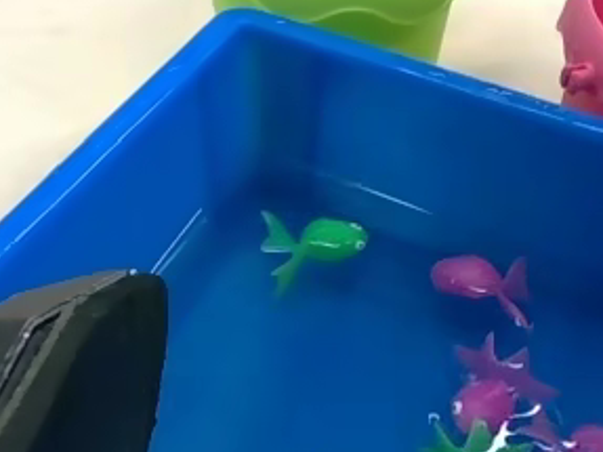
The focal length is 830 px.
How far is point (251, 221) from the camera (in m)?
0.306
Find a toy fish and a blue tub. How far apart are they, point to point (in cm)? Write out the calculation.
Toy fish: at (471, 278), depth ≈ 28.2 cm
Blue tub: at (280, 116), depth ≈ 29.5 cm
Difference across the image ≈ 8.9 cm
Depth difference = 29.5 - 28.2 = 1.3 cm
Straight-line distance = sqrt(difference across the image^2 + depth difference^2) = sqrt(8.9^2 + 1.3^2) = 9.0 cm
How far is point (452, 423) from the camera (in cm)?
25.5
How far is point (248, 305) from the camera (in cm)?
28.4
